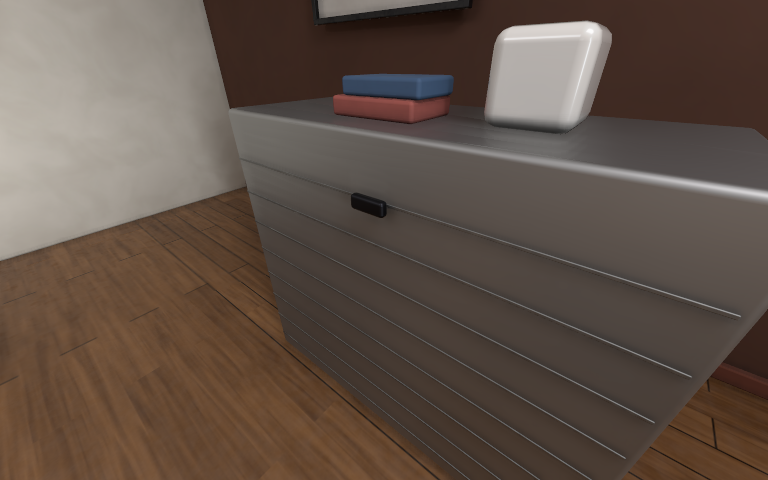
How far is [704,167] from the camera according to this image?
0.399m

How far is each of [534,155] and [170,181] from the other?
3.252 meters

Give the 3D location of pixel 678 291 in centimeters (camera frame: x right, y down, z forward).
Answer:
(40.1, 7.0, 41.0)

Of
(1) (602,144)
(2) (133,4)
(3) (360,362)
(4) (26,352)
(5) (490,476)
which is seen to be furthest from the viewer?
(2) (133,4)

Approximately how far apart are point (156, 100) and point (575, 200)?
10.621 feet

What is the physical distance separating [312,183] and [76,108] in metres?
2.584

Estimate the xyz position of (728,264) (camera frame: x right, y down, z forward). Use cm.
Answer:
(42.0, 3.0, 36.8)

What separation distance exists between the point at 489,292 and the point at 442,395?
42.3cm

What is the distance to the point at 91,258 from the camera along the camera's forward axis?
2.177m

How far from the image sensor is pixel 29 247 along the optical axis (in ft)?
7.327

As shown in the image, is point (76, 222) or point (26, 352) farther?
point (76, 222)

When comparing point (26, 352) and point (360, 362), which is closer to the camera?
point (360, 362)

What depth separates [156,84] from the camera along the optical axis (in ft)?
8.226

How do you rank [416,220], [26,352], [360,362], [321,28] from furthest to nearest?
1. [321,28]
2. [26,352]
3. [360,362]
4. [416,220]

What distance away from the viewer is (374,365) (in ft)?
3.392

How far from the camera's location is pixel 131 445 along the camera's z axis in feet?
3.630

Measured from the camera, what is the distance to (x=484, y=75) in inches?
56.31

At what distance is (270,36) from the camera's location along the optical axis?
2.232 metres

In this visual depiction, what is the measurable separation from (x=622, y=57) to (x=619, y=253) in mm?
1111

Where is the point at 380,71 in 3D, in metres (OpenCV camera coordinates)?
(-0.021, -0.990, 1.772)

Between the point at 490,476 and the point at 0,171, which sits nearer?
the point at 490,476

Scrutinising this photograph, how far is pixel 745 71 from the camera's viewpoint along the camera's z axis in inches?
37.52

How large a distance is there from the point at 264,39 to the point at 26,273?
231.5 cm
